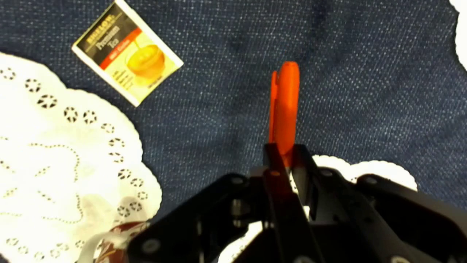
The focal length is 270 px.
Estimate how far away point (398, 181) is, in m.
0.279
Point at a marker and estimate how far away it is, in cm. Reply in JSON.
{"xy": [288, 104], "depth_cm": 15.9}
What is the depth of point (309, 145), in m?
0.255
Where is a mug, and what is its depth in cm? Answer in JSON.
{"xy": [120, 243], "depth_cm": 25.6}
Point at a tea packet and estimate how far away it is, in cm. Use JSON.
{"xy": [127, 54], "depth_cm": 20.6}
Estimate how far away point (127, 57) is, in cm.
20.7
